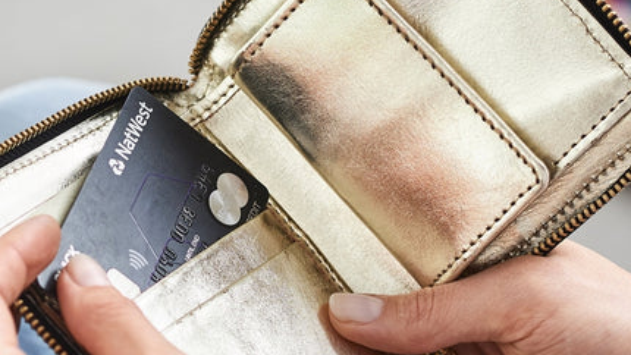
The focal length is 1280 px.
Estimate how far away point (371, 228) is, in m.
0.40
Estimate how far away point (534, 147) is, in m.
0.38
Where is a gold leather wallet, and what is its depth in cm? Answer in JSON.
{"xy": [367, 132], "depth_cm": 39.3}
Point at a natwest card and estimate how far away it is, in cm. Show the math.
Position in the image: (154, 198)
Edge pixels: (46, 286), (216, 148)
Size in pixels = √((216 − 46)² + (286 − 148)²) = 219 px
Physical size ≈ 6.7 cm
Depth = focal length × physical size ÷ size in pixels = 1280 × 6.7 ÷ 219 = 39.2 cm
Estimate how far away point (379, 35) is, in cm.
38.4
